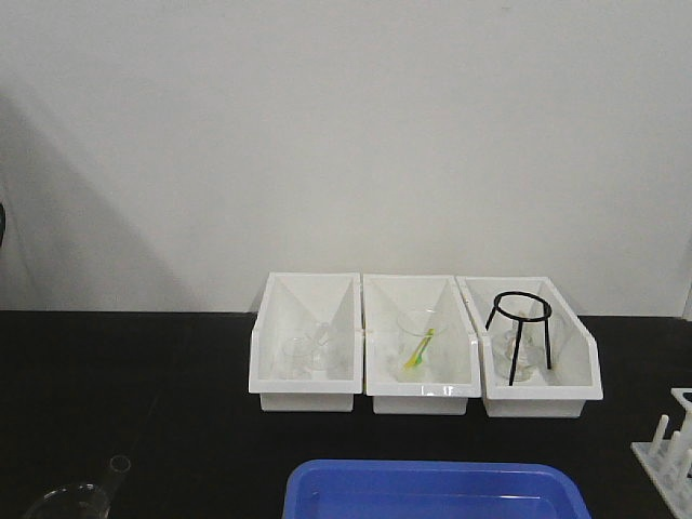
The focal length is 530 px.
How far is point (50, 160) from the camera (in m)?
0.886
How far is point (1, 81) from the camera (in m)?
0.831
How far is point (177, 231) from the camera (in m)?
0.937
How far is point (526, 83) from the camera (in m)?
0.833
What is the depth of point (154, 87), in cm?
84.6
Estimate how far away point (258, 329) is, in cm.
75.9
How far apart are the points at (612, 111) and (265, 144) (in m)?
0.559
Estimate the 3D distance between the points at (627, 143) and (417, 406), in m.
0.549
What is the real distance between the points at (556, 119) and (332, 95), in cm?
36.3
